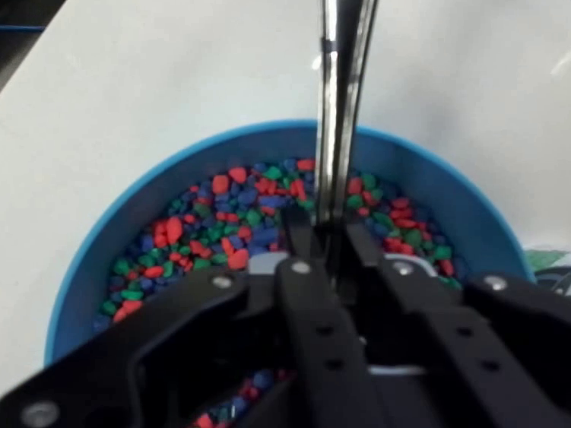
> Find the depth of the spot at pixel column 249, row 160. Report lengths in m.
0.205 m
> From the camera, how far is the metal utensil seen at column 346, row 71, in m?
0.143 m
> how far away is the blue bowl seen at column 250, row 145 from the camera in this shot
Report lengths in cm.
19.2 cm
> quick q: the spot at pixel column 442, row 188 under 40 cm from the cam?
yep
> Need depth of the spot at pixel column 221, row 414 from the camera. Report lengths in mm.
121 mm
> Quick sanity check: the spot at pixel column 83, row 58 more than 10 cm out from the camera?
yep
